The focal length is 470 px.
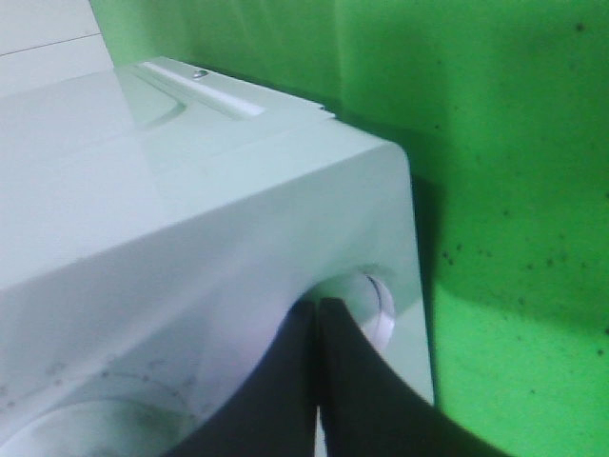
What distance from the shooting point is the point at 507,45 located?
9.3cm

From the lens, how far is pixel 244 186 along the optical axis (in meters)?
0.104

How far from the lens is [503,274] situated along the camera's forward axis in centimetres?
11.2

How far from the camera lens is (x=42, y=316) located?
86 mm

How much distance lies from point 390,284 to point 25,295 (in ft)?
0.267

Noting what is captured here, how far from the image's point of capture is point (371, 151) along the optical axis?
109mm

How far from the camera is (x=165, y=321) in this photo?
0.316 feet

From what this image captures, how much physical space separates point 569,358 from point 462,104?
6.0cm

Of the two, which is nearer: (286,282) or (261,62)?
(286,282)

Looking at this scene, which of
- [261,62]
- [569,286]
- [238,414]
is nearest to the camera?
[238,414]

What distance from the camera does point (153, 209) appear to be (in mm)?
100

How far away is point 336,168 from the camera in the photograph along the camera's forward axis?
0.106m

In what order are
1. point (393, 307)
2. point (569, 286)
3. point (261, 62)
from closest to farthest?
point (569, 286), point (393, 307), point (261, 62)

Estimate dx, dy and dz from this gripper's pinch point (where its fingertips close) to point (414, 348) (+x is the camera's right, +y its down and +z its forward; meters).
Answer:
(0.031, 0.008, 0.016)

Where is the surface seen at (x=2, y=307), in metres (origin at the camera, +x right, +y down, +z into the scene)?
(-0.052, 0.016, 0.083)

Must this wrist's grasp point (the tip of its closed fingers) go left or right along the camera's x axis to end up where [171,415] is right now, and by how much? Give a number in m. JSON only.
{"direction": "left", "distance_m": 0.029}

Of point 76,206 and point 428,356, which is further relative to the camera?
point 428,356

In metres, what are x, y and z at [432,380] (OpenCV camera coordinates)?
(0.039, 0.052, 0.147)

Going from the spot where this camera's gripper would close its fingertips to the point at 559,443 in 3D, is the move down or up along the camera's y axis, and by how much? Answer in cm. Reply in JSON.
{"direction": "down", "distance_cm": 2.4}

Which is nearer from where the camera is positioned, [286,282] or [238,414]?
[238,414]

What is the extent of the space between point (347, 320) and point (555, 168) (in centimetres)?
5.1

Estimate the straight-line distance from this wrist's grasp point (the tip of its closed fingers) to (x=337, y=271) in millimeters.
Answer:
20

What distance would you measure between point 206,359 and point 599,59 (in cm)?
9.3

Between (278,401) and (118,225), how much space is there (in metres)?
0.048

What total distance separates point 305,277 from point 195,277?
0.085ft

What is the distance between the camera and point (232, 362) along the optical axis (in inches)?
4.20

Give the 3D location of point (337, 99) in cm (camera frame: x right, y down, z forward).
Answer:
(1.1, -3.6, 15.5)
